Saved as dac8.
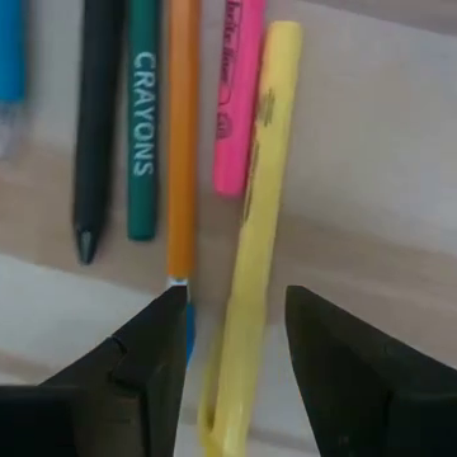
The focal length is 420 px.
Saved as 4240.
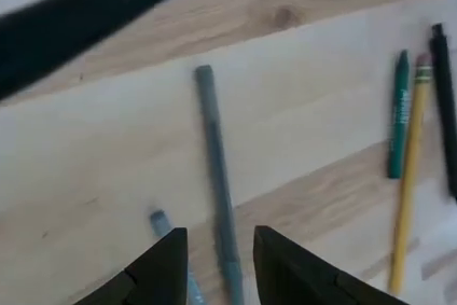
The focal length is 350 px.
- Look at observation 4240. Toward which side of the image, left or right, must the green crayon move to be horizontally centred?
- Left.
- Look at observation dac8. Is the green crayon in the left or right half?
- Left.
